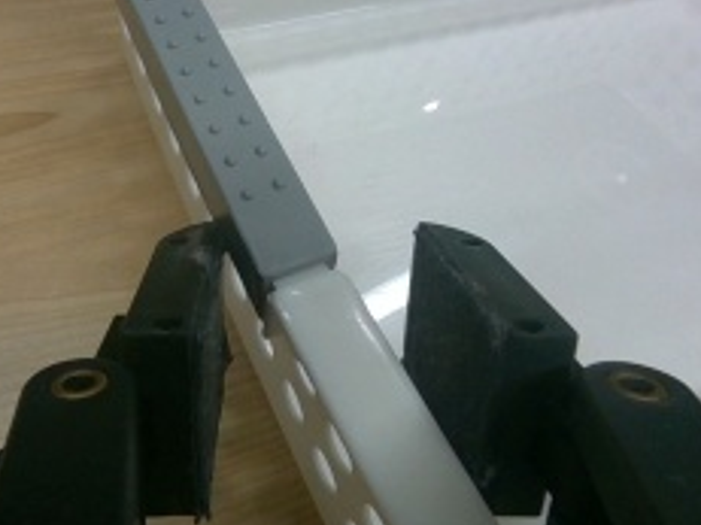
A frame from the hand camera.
**Question:** What distance is the surface at (101, 86) from the camera at? Give it in centimeters. Roughly is fine. Answer in a sentence.
**Answer:** The depth is 20 cm.

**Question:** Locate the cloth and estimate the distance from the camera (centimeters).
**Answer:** This photo doesn't show any cloth.

**Question:** depth of the surface at (520, 186)
Give it in centimeters. Roughly is fine. Tell me briefly.
**Answer:** Depth: 21 cm.

